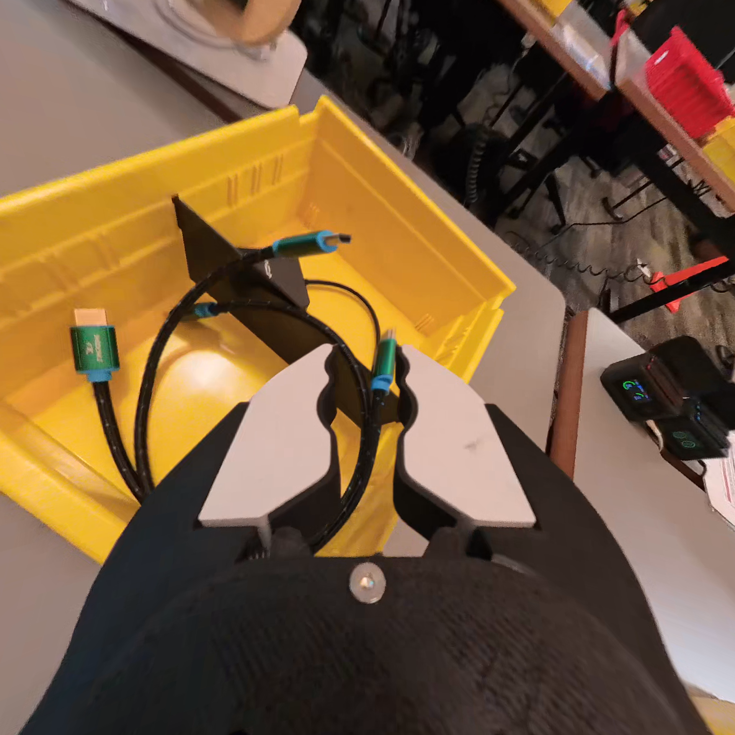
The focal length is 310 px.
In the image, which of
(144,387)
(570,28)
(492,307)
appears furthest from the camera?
(570,28)

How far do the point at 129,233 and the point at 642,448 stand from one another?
57.3 centimetres

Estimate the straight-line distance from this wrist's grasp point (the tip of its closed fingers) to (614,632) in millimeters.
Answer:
115

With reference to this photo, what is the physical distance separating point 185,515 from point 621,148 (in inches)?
67.53

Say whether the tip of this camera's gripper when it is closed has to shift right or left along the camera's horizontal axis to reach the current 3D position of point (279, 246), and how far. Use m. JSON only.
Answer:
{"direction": "left", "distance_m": 0.046}

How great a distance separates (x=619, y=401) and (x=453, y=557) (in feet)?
1.548

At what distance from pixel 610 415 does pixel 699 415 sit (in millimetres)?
103

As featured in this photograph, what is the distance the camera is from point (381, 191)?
25.6 centimetres

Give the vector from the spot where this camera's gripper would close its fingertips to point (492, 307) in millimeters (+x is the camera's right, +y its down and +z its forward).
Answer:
(103, -41, 108)

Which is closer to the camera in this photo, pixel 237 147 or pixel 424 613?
pixel 424 613

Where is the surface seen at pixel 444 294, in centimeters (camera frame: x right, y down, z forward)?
(7.2, -6.9, 29.0)

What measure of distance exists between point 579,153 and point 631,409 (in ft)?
6.251

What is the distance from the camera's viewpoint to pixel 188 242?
204 mm

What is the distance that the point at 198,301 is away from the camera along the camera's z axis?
0.240 m

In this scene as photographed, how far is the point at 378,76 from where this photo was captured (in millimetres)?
1833

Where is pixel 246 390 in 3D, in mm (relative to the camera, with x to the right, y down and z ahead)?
(-92, 17, 234)

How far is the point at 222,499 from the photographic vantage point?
67 millimetres

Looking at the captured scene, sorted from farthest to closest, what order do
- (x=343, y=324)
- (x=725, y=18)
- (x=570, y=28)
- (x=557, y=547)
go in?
(x=725, y=18)
(x=570, y=28)
(x=343, y=324)
(x=557, y=547)

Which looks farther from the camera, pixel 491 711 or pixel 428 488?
pixel 428 488

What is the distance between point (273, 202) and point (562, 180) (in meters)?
3.043

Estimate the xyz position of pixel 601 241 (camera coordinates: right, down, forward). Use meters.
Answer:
(1.817, -0.975, 2.390)

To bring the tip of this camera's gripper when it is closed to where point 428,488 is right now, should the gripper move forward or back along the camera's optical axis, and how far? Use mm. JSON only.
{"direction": "back", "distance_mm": 76}

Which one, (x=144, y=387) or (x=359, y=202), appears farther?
(x=359, y=202)

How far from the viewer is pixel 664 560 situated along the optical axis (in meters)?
0.346

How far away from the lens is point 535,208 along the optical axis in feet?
6.926

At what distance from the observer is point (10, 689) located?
0.145 m

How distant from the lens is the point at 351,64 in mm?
1752
